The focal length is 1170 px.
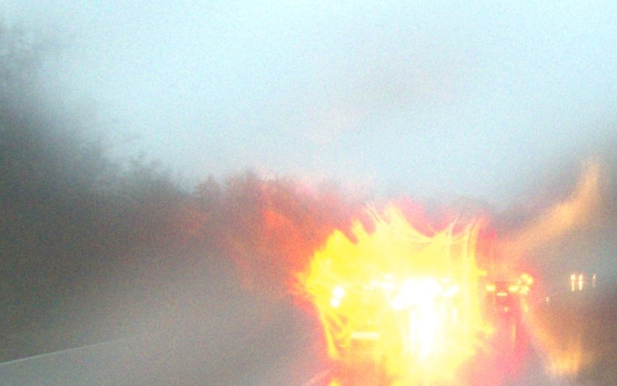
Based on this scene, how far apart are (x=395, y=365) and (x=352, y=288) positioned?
1.53 m

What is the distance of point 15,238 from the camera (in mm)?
42319

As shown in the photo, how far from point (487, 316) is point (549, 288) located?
3533 mm

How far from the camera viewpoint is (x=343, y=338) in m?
20.9

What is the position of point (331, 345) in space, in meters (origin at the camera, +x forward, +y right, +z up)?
(20.88, 0.41, -2.59)

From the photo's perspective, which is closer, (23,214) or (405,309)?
(405,309)

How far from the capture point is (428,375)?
2076 centimetres

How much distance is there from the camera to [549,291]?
2148 inches

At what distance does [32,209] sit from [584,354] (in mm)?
24335

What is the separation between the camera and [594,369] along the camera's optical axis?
2061cm

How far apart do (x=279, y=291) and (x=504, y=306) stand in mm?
11029

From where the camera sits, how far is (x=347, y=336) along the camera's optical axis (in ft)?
68.5

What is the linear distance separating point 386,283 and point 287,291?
120ft

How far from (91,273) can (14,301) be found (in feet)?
32.4

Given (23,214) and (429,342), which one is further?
(23,214)

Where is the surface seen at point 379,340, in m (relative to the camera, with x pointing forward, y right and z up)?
(20.82, 1.26, -2.52)

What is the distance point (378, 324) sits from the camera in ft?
68.4

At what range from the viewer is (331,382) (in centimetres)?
2081

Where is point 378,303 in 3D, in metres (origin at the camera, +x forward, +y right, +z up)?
(20.81, 1.26, -1.88)

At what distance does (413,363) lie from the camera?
20.8 metres
